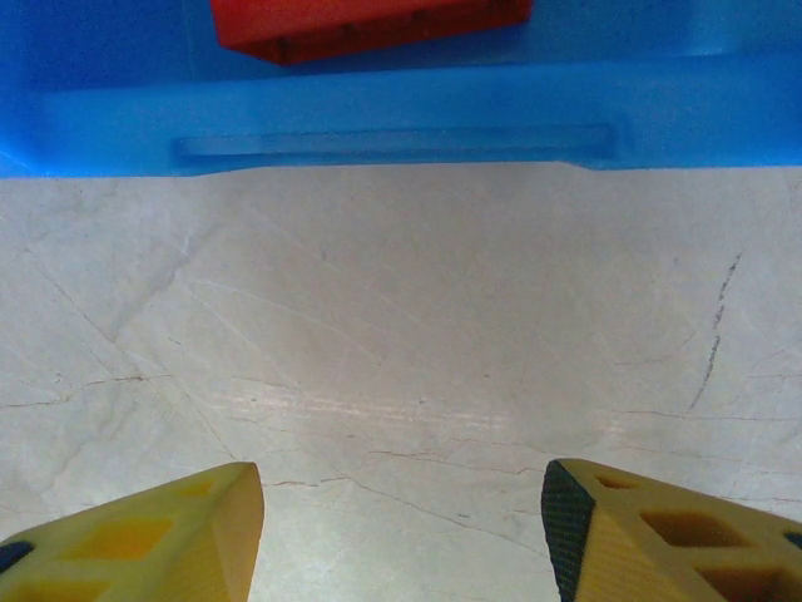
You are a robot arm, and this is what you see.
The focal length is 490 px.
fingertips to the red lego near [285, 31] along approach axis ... 0.042 meters
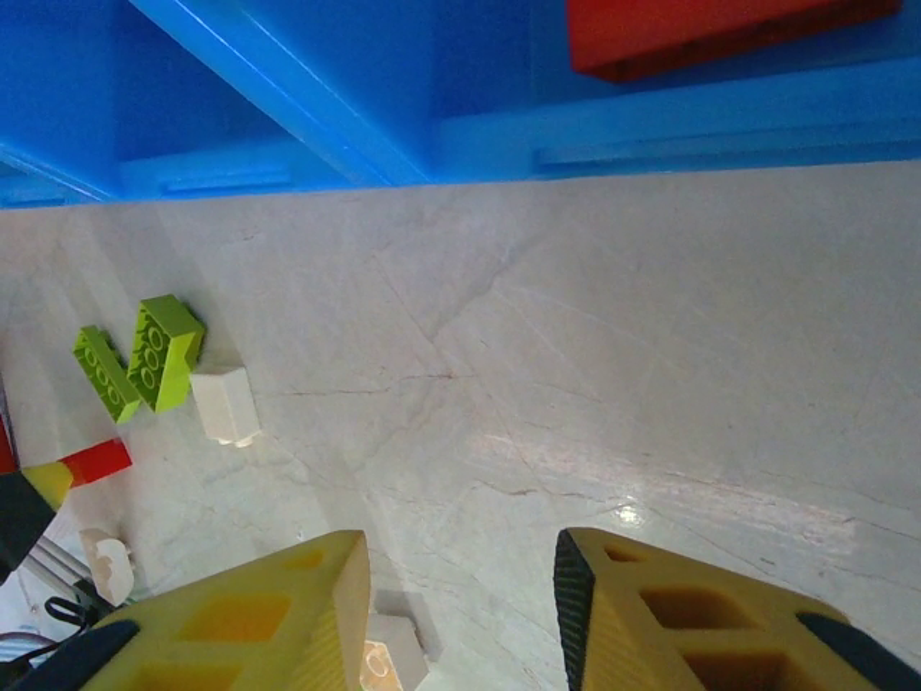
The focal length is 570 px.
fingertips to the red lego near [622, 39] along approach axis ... 0.075 meters
